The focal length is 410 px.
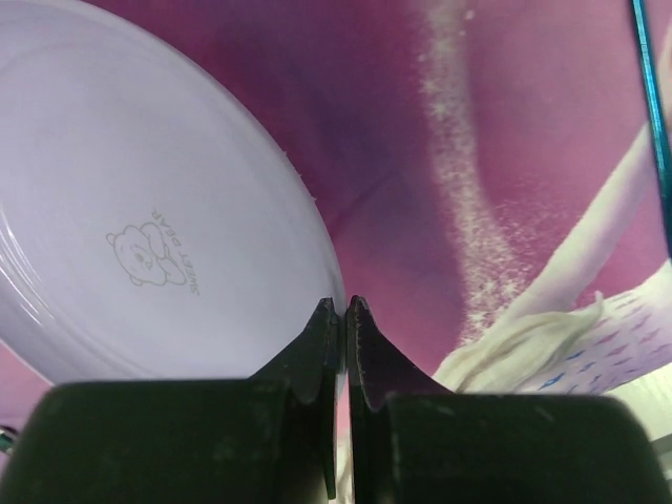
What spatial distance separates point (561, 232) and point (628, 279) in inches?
1.83

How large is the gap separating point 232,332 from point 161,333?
4.1cm

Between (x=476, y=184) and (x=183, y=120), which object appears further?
(x=476, y=184)

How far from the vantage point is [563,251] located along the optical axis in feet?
0.642

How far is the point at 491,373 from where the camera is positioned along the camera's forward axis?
0.738ft

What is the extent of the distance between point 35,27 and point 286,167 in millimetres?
95

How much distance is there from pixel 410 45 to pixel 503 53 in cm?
3.6

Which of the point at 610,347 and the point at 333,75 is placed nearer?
the point at 333,75

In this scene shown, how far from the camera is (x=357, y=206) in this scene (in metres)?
0.182

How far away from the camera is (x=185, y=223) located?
160 millimetres

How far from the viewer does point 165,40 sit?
6.19 inches

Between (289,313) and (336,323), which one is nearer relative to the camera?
(336,323)

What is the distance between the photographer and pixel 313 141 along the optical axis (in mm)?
171

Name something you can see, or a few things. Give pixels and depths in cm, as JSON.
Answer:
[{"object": "pale lilac plate", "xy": [159, 210], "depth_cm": 16.1}]

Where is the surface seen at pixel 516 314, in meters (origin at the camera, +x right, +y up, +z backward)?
(0.090, -0.032, -0.211)

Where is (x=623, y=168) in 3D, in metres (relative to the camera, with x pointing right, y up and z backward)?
(0.124, 0.037, -0.178)

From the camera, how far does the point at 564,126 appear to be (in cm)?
16.9

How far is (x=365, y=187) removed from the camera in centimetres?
17.8
